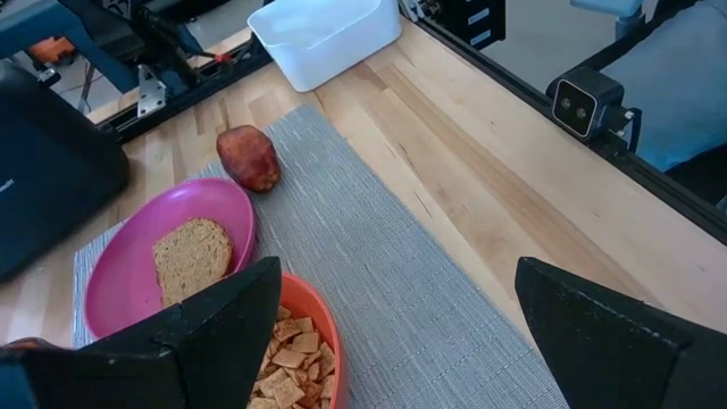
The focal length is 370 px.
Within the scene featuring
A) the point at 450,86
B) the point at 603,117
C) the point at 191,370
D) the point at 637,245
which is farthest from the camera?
the point at 450,86

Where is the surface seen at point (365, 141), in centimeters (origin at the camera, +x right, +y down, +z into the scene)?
(-0.2, -7.7, 42.4)

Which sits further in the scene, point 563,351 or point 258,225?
point 258,225

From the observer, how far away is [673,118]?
0.568 m

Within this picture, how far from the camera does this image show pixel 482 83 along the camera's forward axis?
0.420 metres

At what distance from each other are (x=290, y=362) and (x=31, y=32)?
99.2cm

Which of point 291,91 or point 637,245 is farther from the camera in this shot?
point 291,91

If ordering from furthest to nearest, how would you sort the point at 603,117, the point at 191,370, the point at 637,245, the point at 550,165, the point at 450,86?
the point at 450,86 → the point at 550,165 → the point at 603,117 → the point at 637,245 → the point at 191,370

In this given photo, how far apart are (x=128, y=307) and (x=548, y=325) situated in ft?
1.348

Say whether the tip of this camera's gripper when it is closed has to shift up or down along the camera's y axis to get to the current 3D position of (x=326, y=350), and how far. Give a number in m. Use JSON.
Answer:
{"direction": "down", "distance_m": 0.085}

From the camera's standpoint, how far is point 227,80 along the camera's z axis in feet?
1.974

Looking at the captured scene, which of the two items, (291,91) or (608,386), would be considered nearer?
(608,386)

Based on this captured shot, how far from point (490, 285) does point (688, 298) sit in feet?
0.406

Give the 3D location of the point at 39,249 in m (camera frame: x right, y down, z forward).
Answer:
(-0.426, 0.054, 0.474)

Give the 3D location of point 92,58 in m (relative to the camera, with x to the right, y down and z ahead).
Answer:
(-0.649, -0.354, 0.861)

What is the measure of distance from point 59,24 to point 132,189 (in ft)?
1.931

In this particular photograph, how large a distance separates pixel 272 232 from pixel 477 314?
220mm

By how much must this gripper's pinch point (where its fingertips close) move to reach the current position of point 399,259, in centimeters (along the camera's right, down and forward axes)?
(1.8, 2.5, 21.0)

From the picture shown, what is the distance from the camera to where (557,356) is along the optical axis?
88mm

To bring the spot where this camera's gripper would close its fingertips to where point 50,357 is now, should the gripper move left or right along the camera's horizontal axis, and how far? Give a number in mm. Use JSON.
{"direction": "left", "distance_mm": 43}

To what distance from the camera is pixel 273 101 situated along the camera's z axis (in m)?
0.536

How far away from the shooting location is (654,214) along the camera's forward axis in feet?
0.901

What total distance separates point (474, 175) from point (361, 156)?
12.7 centimetres

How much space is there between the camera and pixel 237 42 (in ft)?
2.252

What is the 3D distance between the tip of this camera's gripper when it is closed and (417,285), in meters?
0.198

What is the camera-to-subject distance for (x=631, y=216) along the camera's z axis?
0.279m

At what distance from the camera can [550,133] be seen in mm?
348
